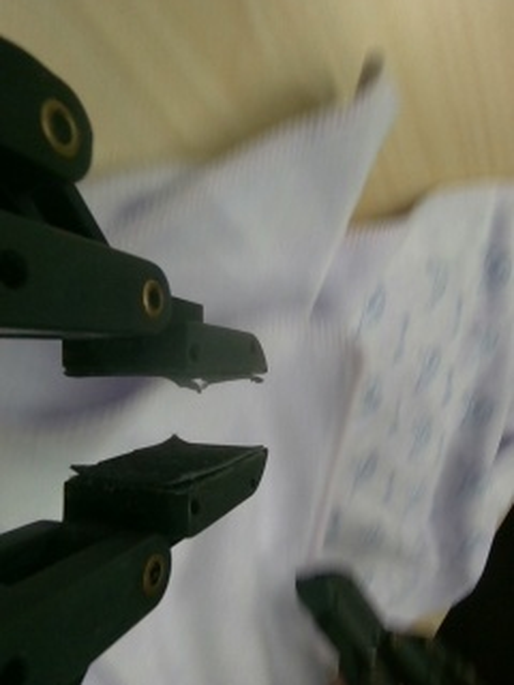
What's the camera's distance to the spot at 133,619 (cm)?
Somewhere near 6.3 cm.
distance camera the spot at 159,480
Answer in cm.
The depth is 7.7 cm.
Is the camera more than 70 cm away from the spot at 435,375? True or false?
False.
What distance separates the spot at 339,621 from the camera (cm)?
I'd estimate 19.5 cm.
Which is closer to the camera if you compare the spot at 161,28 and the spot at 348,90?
The spot at 161,28 sits closer.
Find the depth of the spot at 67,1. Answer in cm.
12.8 cm or so.
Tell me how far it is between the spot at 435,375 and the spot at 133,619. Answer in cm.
Approximately 28.1 cm.
